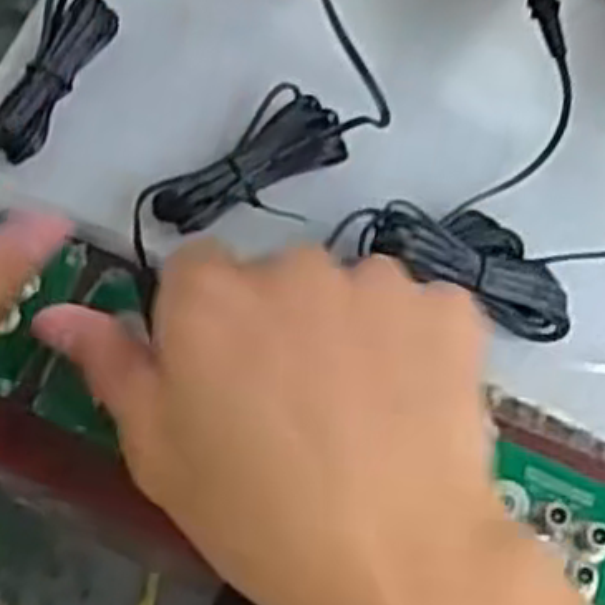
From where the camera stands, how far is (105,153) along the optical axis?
0.440 meters

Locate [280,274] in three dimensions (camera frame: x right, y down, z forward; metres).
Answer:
(-0.006, -0.008, 0.306)

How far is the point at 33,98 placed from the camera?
1.397 ft

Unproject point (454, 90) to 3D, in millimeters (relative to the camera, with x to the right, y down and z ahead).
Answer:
(61, -86, 463)

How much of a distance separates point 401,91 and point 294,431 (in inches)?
8.24

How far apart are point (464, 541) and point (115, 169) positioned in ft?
0.708

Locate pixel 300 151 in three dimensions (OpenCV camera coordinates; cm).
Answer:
(-0.1, -5.6, 42.2)

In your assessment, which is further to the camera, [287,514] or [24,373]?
[24,373]

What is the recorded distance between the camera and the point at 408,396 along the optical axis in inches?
11.86

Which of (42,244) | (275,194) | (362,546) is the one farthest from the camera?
(275,194)

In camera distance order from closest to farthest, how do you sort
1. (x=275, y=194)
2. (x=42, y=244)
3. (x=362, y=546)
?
(x=362, y=546), (x=42, y=244), (x=275, y=194)

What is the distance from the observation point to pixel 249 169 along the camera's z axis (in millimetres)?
422

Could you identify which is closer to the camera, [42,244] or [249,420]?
[249,420]

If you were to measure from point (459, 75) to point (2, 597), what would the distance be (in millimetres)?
830

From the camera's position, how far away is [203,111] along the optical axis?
449 mm

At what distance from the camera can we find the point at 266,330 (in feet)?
0.974

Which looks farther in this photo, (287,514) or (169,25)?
(169,25)

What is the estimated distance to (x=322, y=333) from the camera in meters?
0.300

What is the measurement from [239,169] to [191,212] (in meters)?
0.024

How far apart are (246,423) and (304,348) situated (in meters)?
0.024

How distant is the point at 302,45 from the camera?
45.4 centimetres

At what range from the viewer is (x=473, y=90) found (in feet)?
1.518

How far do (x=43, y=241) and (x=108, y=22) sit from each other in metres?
0.106
